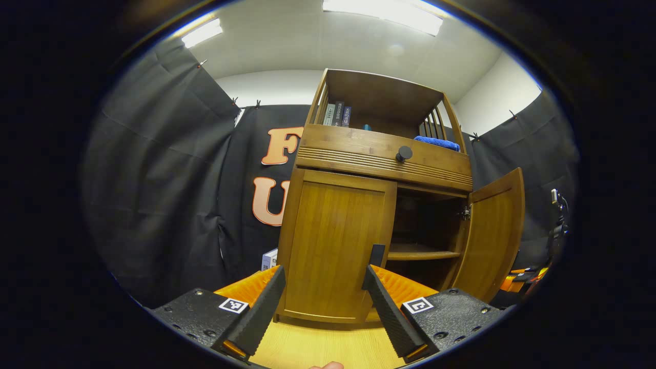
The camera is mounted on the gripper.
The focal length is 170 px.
Question: Work out how far the shelf located at column 421, row 254 is from the camera's viewpoint. Measure in cm. Answer in a sentence.
Answer: The depth of the shelf located at column 421, row 254 is 37.8 cm.

Question: How do pixel column 380, row 286 and the shoe cabinet located at column 382, row 154 compare, which is closer to the camera? Answer in a sentence.
Answer: Comparing pixel column 380, row 286 with the shoe cabinet located at column 382, row 154, the nearer to the camera is pixel column 380, row 286.

Question: Pixel column 360, row 111: less than 30 cm from camera? Return a boolean.
Answer: false

Question: From this vantage point, how far off is pixel column 266, row 281? Measure in cm. Answer in a sentence.
Answer: The camera's distance to pixel column 266, row 281 comes out to 11.1 cm.

